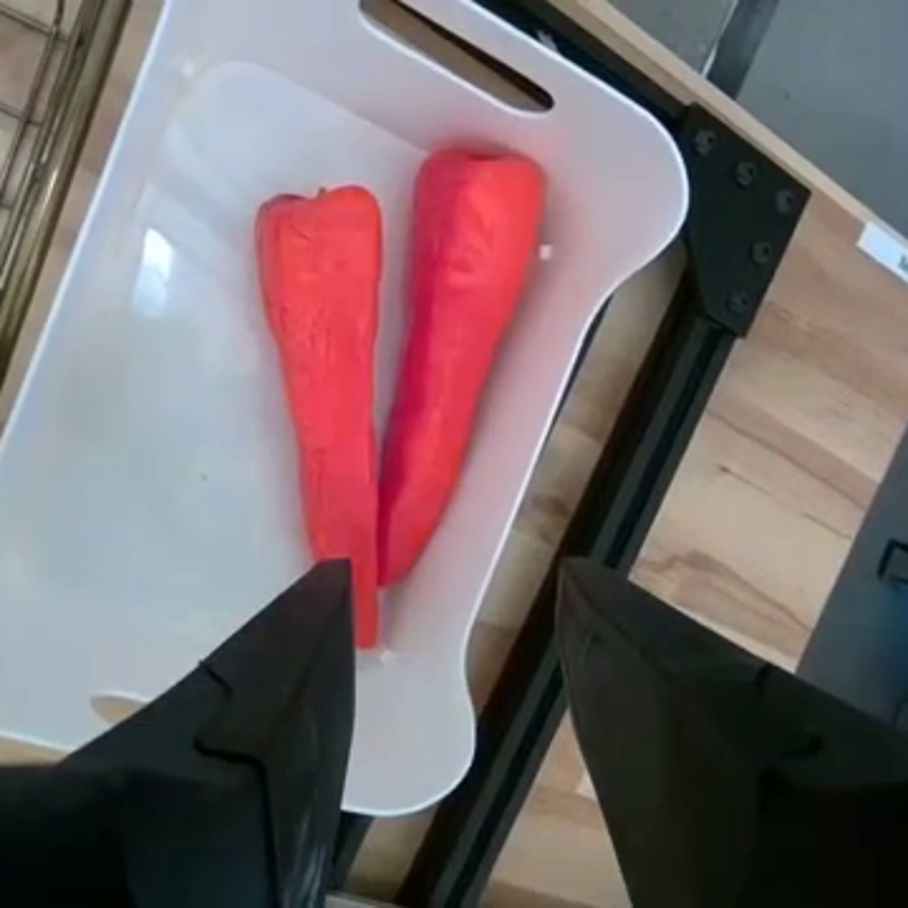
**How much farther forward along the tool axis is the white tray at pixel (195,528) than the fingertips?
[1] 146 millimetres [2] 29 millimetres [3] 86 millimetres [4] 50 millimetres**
[1]

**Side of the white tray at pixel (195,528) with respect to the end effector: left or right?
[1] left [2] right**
[1]

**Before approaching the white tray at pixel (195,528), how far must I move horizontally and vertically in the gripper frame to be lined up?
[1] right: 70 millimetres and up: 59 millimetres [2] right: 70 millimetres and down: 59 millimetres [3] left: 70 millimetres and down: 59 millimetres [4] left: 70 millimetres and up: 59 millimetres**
[3]

